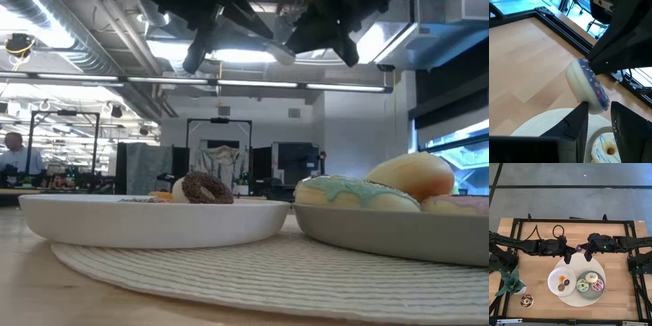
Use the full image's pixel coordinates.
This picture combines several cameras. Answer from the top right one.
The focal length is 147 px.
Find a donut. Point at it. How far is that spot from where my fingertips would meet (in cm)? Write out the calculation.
Where the fingertips would meet: pixel (595, 108), depth ~ 11.0 cm
Donut: pixel (587, 86), depth ~ 10.8 cm
Ahead = object depth - fingertip depth = 10.8 - 11.0 = -0.2 cm
Right of the fingertips ~ -0.6 cm
Down from the fingertips ~ -1.7 cm
Total distance = sqrt(ahead**2 + right**2 + down**2) = sqrt((-0.2)**2 + (-0.6)**2 + (-1.7)**2) = 1.8 cm
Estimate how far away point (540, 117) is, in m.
0.335
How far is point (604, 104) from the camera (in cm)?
10.9
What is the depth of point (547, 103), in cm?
37.1
